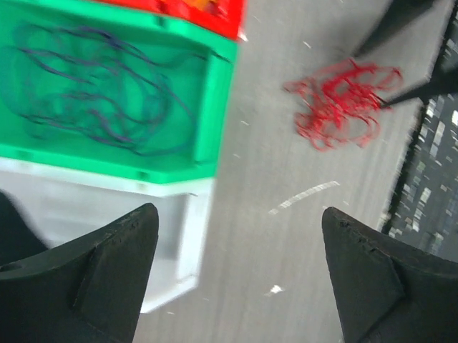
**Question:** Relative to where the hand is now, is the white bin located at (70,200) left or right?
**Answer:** Left

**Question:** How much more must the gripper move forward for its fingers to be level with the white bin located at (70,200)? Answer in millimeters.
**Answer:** Around 102 millimeters

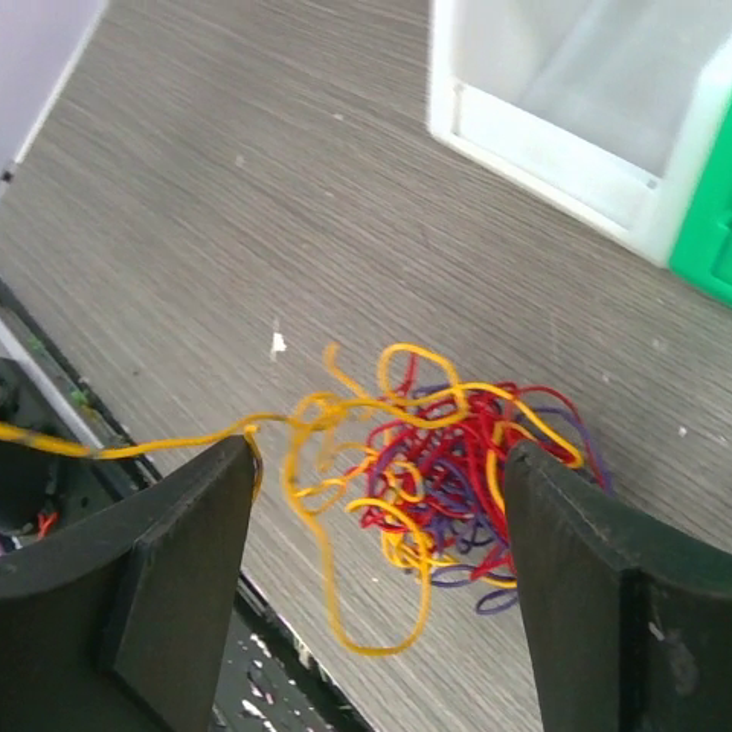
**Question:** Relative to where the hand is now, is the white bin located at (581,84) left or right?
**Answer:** Right

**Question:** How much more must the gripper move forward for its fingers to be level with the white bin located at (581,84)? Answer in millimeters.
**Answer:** Around 200 millimeters

